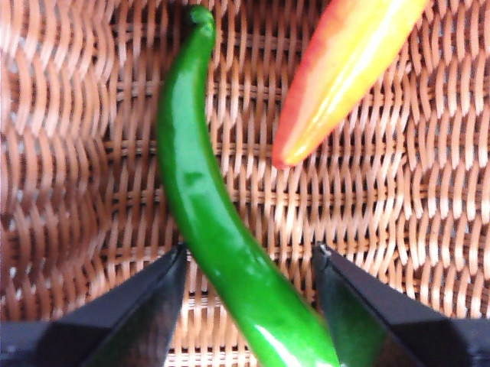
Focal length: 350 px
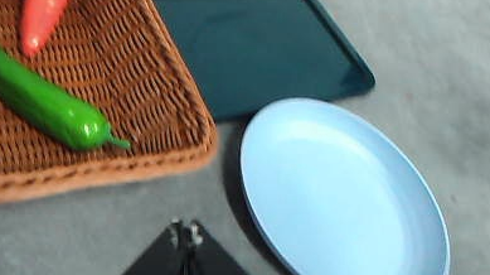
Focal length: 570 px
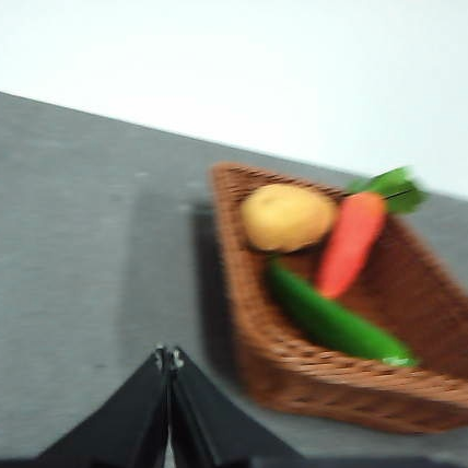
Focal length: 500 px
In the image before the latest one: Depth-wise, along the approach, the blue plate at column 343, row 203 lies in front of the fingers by 32.6 cm.
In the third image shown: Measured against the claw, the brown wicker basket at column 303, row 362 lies right.
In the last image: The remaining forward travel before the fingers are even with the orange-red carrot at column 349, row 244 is 29.4 cm.
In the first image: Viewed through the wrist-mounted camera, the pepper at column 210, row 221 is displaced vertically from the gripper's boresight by 1.8 cm up.
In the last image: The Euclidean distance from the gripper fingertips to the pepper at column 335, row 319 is 24.0 cm.
